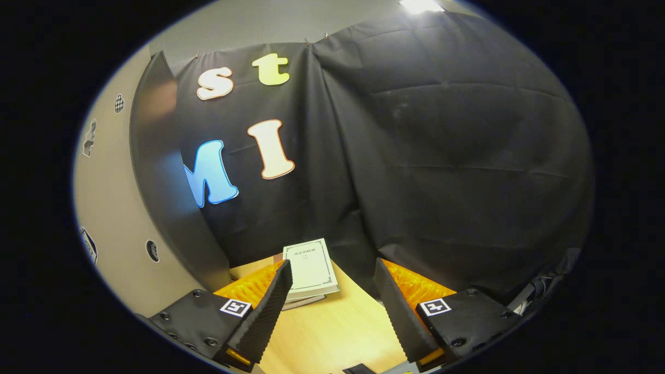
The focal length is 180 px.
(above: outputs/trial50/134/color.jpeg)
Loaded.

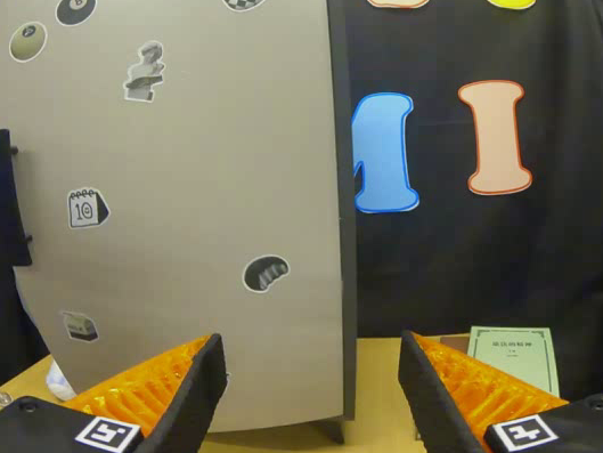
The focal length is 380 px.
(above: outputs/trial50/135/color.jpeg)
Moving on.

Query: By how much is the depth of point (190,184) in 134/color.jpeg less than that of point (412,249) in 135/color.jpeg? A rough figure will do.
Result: 10 inches
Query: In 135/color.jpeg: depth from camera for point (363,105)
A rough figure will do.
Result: 28 inches
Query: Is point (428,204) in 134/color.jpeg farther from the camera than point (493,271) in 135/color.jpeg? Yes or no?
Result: no
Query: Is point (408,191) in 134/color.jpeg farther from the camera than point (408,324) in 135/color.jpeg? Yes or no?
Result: no
